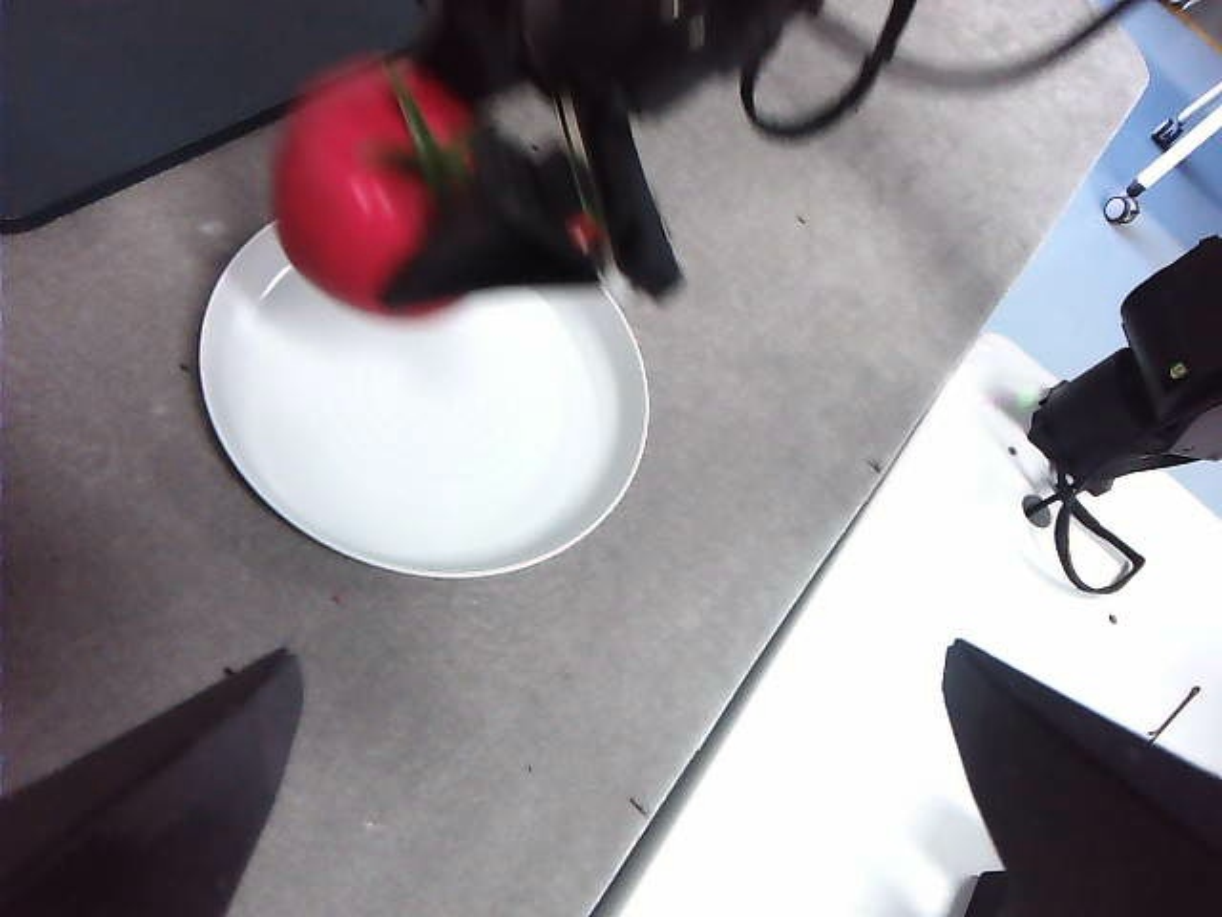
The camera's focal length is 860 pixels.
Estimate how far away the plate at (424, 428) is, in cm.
34.8
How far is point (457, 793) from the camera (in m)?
0.32
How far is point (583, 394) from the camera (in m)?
0.41
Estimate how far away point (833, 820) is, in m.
0.37
